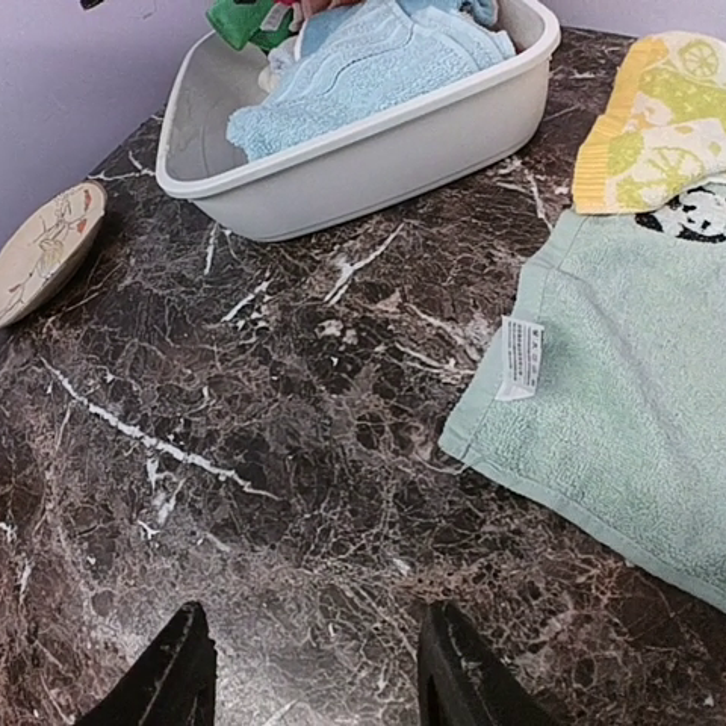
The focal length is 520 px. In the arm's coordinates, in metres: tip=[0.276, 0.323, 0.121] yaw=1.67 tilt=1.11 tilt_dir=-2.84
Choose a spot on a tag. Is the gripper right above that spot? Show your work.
Tag: at (521, 339)
Where the gripper would land: (428, 651)
Error right in the picture ≈ 0.057 m
Error up in the picture ≈ 0.108 m
Picture right, in the arm's axes = (cos(yaw), sin(yaw)) = (cos(1.67), sin(1.67)) = (-0.099, 0.995)
Picture up, in the arm's axes = (-sin(yaw), cos(yaw)) = (-0.995, -0.099)
Move = error right · picture right + error up · picture up = 0.057 · (-0.099, 0.995) + 0.108 · (-0.995, -0.099) = (-0.113, 0.046) m
Target = tip + move = (0.276, 0.323) + (-0.113, 0.046) = (0.163, 0.369) m
Length of the move = √((-0.113)² + 0.046²) = 0.122 m
Lined up (within 0.02 m)? 0.122 ≥ 0.02, so no
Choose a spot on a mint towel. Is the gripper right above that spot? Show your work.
Mint towel: at (663, 431)
Where the gripper would land: (428, 651)
Error right in the picture ≈ 0.109 m
Error up in the picture ≈ 0.068 m
Picture right, in the arm's axes = (cos(yaw), sin(yaw)) = (cos(1.67), sin(1.67)) = (-0.099, 0.995)
Picture up, in the arm's axes = (-sin(yaw), cos(yaw)) = (-0.995, -0.099)
Move = error right · picture right + error up · picture up = 0.109 · (-0.099, 0.995) + 0.068 · (-0.995, -0.099) = (-0.078, 0.102) m
Target = tip + move = (0.276, 0.323) + (-0.078, 0.102) = (0.198, 0.425) m
Length of the move = √((-0.078)² + 0.102²) = 0.128 m
Lined up (within 0.02 m)? 0.128 ≥ 0.02, so no
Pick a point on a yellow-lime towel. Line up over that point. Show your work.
Yellow-lime towel: at (646, 147)
Where the gripper would land: (428, 651)
Error right in the picture ≈ 0.165 m
Error up in the picture ≈ 0.216 m
Picture right, in the arm's axes = (cos(yaw), sin(yaw)) = (cos(1.67), sin(1.67)) = (-0.099, 0.995)
Picture up, in the arm's axes = (-sin(yaw), cos(yaw)) = (-0.995, -0.099)
Move = error right · picture right + error up · picture up = 0.165 · (-0.099, 0.995) + 0.216 · (-0.995, -0.099) = (-0.231, 0.143) m
Target = tip + move = (0.276, 0.323) + (-0.231, 0.143) = (0.045, 0.466) m
Length of the move = √((-0.231)² + 0.143²) = 0.272 m
Lined up to begin with (within 0.02 m)? 0.272 ≥ 0.02, so no
